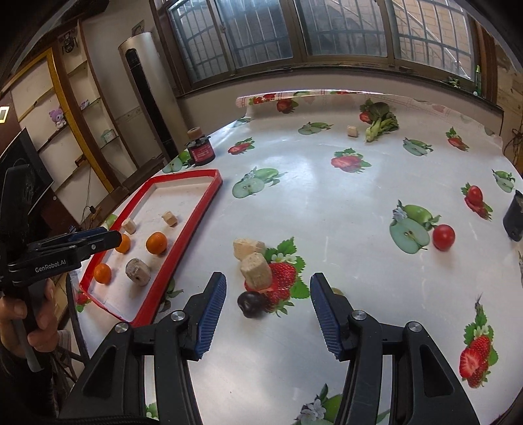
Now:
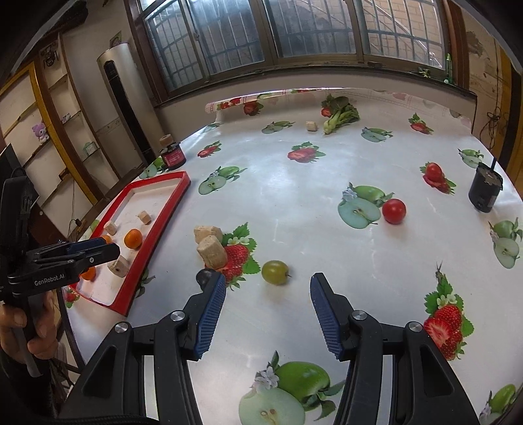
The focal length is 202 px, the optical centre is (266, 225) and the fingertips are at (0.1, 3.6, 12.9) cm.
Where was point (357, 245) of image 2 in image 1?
[408, 271]
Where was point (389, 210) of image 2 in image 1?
[440, 236]
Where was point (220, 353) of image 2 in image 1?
[262, 383]
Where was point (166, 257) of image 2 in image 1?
[196, 268]
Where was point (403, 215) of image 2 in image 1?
[452, 243]
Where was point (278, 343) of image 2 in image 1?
[329, 376]
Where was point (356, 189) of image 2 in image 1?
[405, 208]
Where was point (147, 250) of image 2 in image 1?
[174, 259]
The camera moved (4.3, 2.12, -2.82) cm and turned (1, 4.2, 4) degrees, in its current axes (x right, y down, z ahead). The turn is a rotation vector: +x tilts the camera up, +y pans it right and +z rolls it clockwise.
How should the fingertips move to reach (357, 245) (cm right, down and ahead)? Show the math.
Match in image 1: (408, 271)
Lens distortion: too large to triangulate
Estimated depth ≈ 21.8 cm
Right of the camera ≈ 10.5 cm
Down from the camera ≈ 2.3 cm
From the fingertips = (right, down, depth) - fingertips = (10.5, 2.3, 21.8) - (0.1, 3.6, 12.9) = (10.4, -1.3, 8.9) cm
Between the fingers? no
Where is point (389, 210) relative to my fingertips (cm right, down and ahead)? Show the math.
Match in image 1: (440, 236)
Lens distortion: too large to triangulate
Estimated depth ≈ 21.6 cm
Right of the camera ≈ 15.2 cm
Down from the camera ≈ -1.9 cm
From the fingertips = (right, down, depth) - fingertips = (15.2, -1.9, 21.6) - (0.1, 3.6, 12.9) = (15.1, -5.5, 8.7) cm
Between the fingers? no
